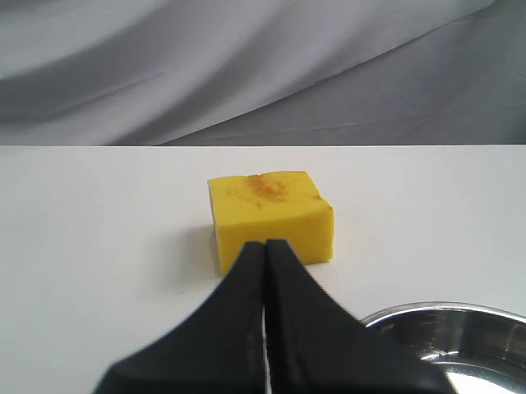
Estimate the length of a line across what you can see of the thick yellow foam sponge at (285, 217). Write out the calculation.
Physical size ~ 10.9 cm
Edge pixels: (215, 226), (333, 212)
Size in the image = sqrt((333 - 215)**2 + (226 - 212)**2) = 119 px
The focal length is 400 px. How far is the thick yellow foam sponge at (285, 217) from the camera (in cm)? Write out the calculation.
Distance from the camera = focal length * physical size / size in the image = 400 * 10.9 / 119 = 36.6 cm
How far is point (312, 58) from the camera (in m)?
0.98
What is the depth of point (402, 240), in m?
0.42
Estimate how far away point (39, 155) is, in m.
0.65
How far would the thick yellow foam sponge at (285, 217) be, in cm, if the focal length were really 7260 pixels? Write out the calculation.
Distance from the camera = focal length * physical size / size in the image = 7260 * 10.9 / 119 = 665.0 cm
